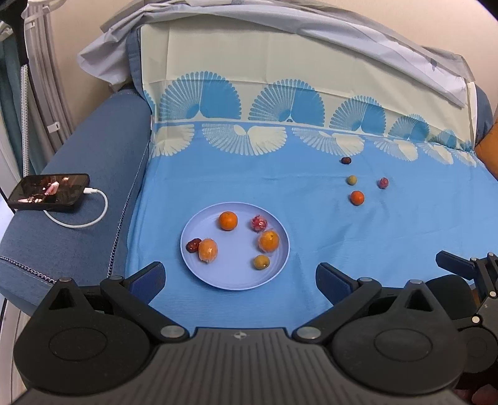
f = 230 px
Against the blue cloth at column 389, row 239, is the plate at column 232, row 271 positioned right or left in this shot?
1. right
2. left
2
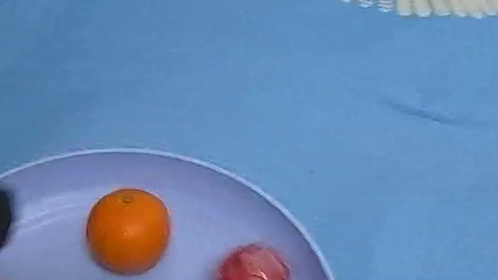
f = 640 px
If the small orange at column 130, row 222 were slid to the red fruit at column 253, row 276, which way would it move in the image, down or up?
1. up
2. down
2
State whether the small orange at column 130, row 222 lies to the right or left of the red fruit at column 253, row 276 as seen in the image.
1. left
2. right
1
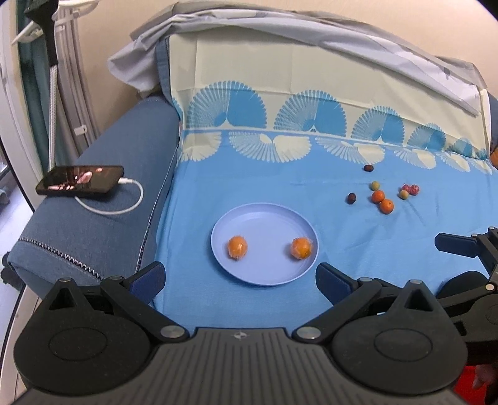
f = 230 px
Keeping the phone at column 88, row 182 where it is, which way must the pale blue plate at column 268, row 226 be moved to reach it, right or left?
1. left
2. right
1
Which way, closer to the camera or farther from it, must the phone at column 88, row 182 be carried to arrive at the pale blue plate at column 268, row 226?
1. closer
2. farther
2
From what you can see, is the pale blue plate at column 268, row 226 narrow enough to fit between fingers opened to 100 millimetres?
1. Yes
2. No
2
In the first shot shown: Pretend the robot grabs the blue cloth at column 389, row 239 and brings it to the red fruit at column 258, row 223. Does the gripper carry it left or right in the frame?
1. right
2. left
2
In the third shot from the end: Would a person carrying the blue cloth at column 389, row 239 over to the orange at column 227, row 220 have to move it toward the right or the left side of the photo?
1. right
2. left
2
